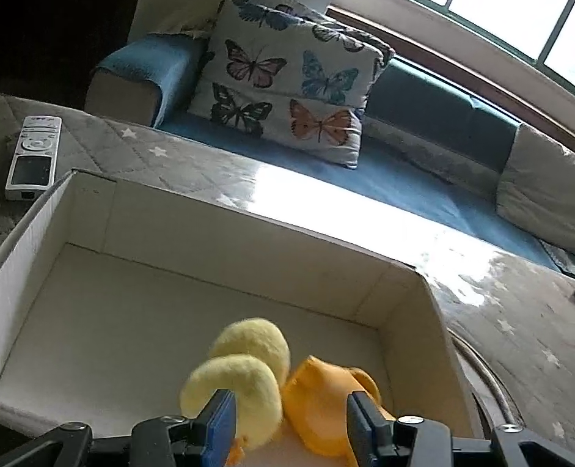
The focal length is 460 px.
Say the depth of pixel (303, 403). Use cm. 24.0cm or so.
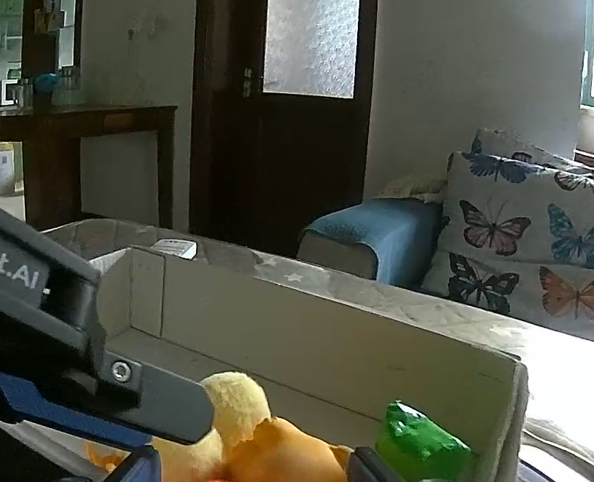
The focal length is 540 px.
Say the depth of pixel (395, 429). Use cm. 20.9cm or so.
